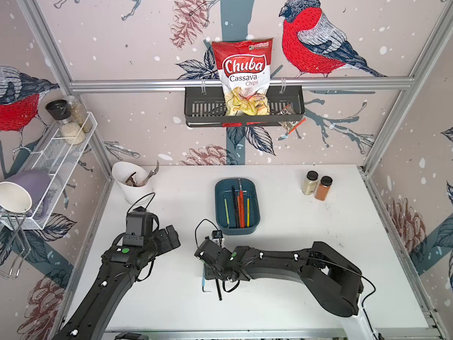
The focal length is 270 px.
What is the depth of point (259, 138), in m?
1.185
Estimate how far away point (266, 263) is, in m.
0.605
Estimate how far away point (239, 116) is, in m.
0.891
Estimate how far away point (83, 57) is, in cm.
89.3
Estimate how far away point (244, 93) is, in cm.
87.2
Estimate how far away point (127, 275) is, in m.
0.545
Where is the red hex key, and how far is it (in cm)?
(241, 195), 111.4 cm
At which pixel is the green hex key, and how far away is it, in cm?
(227, 207), 109.5 cm
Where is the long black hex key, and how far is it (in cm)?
(232, 187), 113.0 cm
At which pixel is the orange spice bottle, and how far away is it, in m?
(322, 193), 1.100 m
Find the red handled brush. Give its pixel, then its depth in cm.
(282, 138), 118.5 cm
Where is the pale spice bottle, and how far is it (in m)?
(309, 184), 1.088 m
